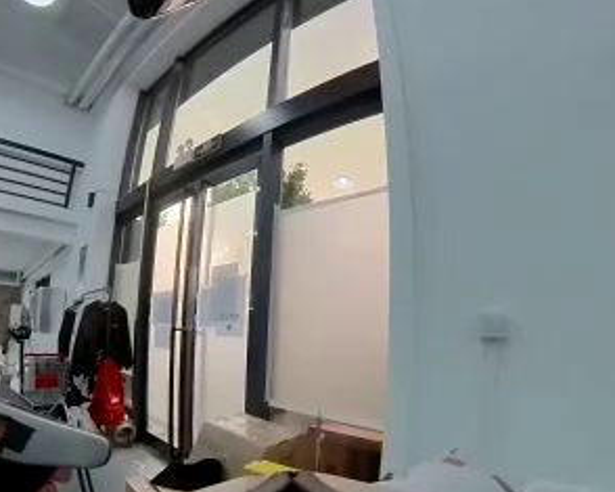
Is the spot at pixel (559, 329) at less than 1.6 m from the camera? Reply YES or NO.
Answer:
YES
So which is further, the spot at pixel (270, 145) or the spot at pixel (369, 256)? Answer in a sentence.
Answer:
The farther one is the spot at pixel (270, 145).
What's the depth of the spot at pixel (7, 199) in this frame? Tell me briefly.
Answer:
Approximately 3.22 m.
